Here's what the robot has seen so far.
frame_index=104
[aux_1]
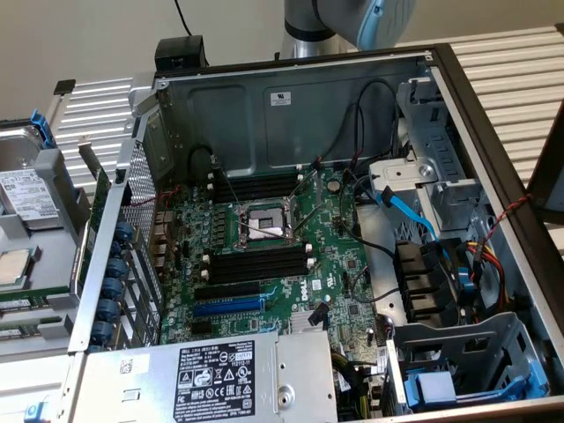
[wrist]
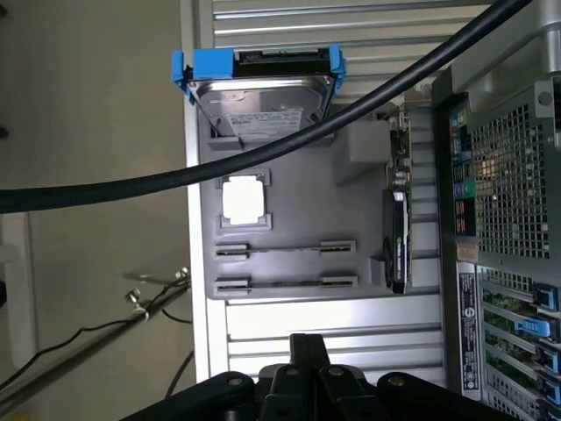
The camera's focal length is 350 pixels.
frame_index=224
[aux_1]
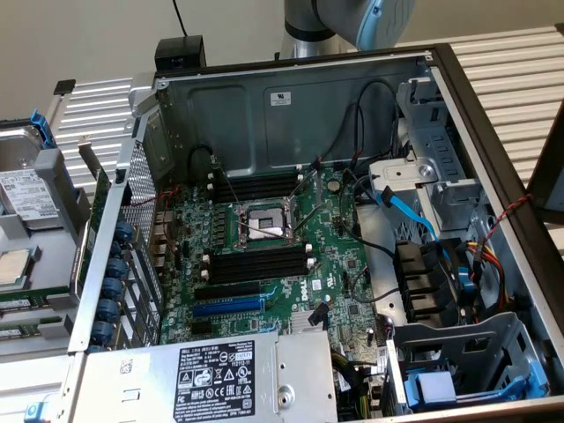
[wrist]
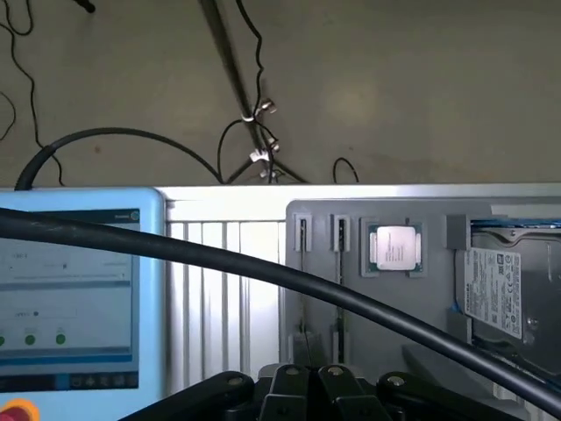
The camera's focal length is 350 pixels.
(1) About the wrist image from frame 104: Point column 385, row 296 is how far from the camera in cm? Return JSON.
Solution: {"estimate_cm": 37.4}
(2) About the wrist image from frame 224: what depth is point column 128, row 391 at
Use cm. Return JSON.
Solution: {"estimate_cm": 30.7}
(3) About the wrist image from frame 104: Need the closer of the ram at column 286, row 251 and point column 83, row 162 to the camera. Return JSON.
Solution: {"estimate": "ram at column 286, row 251"}
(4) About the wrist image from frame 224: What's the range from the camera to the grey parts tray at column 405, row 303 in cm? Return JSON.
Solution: {"estimate_cm": 34.4}
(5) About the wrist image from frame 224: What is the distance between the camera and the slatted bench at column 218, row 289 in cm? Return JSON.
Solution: {"estimate_cm": 35.3}
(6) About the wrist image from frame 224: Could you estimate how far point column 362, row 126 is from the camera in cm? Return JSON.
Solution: {"estimate_cm": 122.5}
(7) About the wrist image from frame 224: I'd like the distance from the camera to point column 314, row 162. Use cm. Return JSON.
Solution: {"estimate_cm": 121.5}
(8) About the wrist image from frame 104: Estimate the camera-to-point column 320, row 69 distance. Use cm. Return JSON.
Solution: {"estimate_cm": 22.6}
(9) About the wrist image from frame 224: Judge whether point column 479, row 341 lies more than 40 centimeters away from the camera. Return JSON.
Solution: {"estimate": false}
